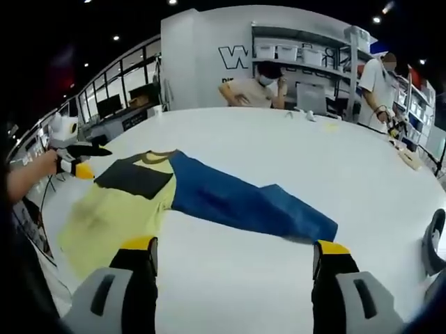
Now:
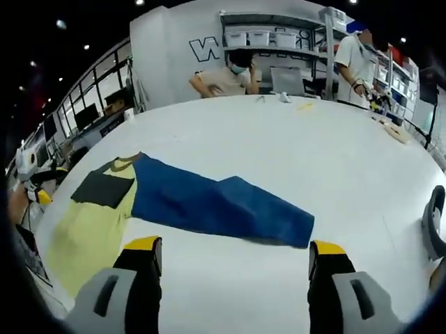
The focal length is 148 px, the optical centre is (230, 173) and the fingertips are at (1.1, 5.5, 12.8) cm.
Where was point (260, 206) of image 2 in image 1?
[296, 211]
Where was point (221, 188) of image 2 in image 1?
[264, 194]
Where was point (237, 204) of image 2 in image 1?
[279, 208]
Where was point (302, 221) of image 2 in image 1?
[328, 227]
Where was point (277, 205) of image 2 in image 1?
[309, 212]
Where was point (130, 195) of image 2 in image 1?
[169, 189]
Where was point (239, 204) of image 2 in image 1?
[280, 208]
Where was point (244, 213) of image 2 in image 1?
[284, 215]
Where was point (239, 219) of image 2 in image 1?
[279, 220]
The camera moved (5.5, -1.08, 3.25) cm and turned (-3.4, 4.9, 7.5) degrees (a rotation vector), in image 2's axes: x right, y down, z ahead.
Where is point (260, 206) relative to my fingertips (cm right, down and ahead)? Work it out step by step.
Same point in image 1: (296, 211)
Lens distortion: too large to triangulate
Estimated depth ~ 20.6 cm
Right of the camera ~ 4.3 cm
Down from the camera ~ 4.7 cm
Offset = (right, down, depth) - fingertips = (4.3, 4.7, 20.6) - (1.1, 5.5, 12.8) = (3.2, -0.8, 7.8) cm
Is that point where the fingertips would close? no
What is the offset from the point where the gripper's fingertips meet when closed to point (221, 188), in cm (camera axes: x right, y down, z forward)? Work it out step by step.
Same point in image 1: (264, 194)
Lens distortion: small
Without the rotation = (264, 194) rotated by (3.4, -4.9, -7.5) degrees = (253, 181)
Disparity in x = 253 - 221 = 32 px
Pixels from centre = 253 - 230 = 23 px
Depth = (focal length * move right - pixels from centre * move ahead) / disparity = (148 * 5.5 - 23 * 3.25) / 32 = (814 - 74.75) / 32 = 739.25 / 32 = 23.1 cm
Right of the camera = (x - centre x) * depth / focal length = (221 - 230) * 23.1 / 148 = -1.4 cm
Down from the camera = (y - centre y) * depth / focal length = (188 - 173) * 23.1 / 148 = 2.3 cm
Offset = (right, down, depth) - fingertips = (-1.4, 2.3, 23.1) - (1.1, 5.5, 12.8) = (-2.5, -3.2, 10.3) cm
Is that point where the fingertips would close? no
